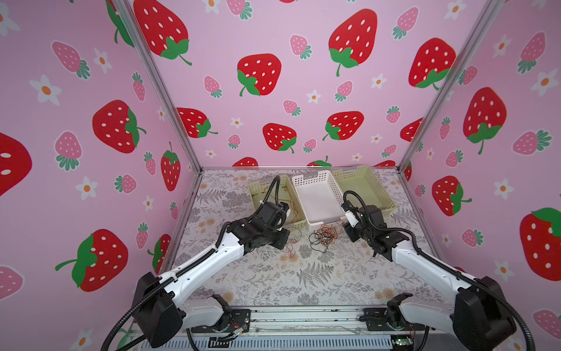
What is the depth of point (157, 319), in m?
0.387
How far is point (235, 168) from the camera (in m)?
1.256
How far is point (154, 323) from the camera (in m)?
0.391
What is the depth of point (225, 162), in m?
1.236
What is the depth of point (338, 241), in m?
0.950
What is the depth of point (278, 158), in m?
1.213
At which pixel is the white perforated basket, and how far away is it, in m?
(321, 203), 1.140 m
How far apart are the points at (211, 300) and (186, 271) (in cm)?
25.5
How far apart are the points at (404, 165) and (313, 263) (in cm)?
80.4
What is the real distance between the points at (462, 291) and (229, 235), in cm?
51.8
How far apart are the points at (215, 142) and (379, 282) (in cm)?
100.6
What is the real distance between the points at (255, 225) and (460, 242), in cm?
80.0
